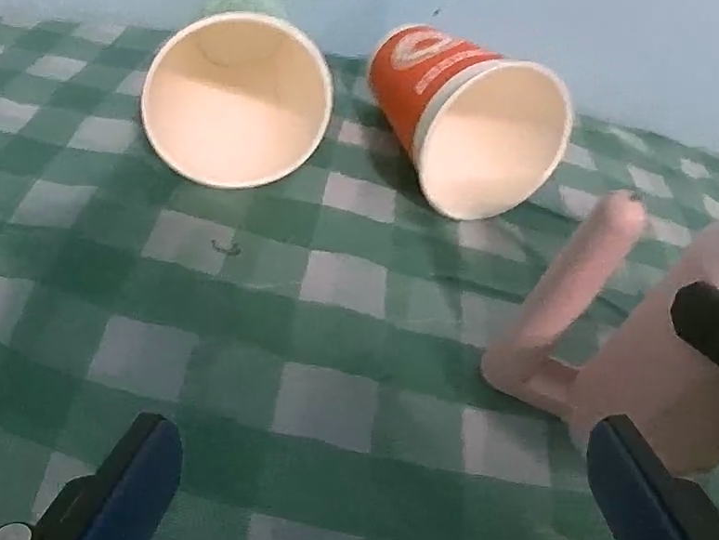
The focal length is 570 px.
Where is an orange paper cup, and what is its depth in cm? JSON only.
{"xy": [479, 119], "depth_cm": 31.1}
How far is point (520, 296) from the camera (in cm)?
26.9
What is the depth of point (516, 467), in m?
0.202
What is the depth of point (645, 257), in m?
0.320
